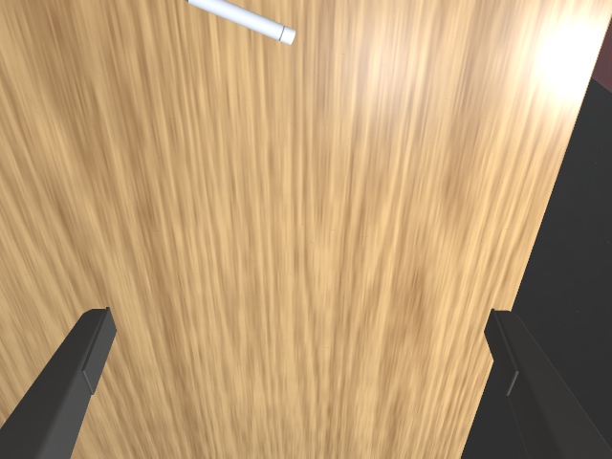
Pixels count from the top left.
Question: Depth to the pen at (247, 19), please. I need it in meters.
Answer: The pen at (247, 19) sits about 0.343 m away.

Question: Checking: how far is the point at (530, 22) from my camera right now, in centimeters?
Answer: Around 35.9 cm.

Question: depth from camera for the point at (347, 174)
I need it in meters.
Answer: Approximately 0.426 m.

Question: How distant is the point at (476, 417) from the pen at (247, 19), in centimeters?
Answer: roughly 197.4 cm

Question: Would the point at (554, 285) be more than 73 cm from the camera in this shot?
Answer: Yes.

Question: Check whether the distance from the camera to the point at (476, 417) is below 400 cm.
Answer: Yes.

